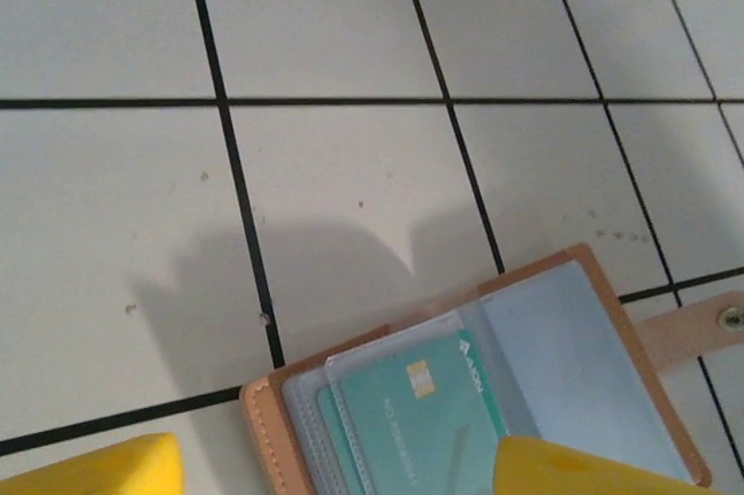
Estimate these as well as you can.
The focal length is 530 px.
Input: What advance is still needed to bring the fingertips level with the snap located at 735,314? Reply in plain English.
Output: Still 117 mm.
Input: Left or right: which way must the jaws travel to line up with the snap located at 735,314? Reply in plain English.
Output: From what I can see, right.
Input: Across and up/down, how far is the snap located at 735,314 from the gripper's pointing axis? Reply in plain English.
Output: Move the gripper 164 mm right and 40 mm down.
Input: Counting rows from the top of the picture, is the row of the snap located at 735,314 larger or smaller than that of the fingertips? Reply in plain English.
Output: The row number is smaller for the snap located at 735,314.
